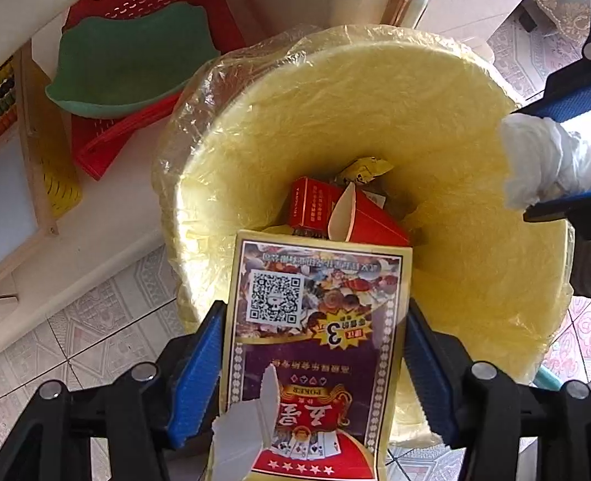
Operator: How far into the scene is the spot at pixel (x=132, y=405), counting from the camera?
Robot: Approximately 0.066m.
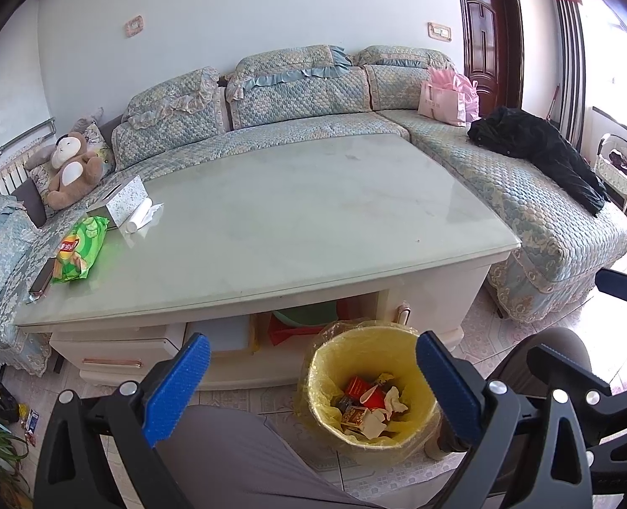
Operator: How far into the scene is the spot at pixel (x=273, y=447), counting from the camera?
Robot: Approximately 0.240m.
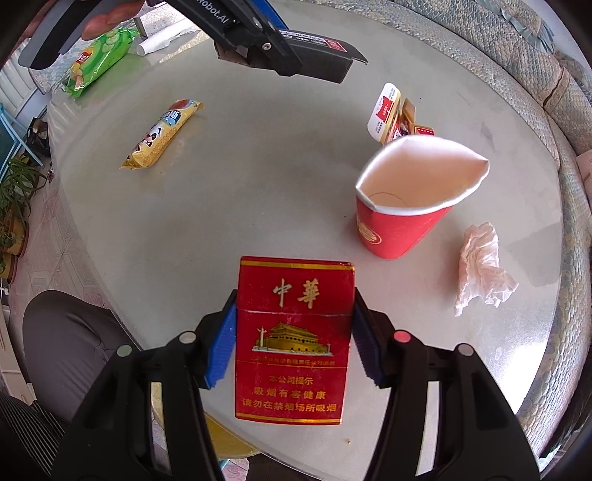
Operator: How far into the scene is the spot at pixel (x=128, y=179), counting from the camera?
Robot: Approximately 0.182m.
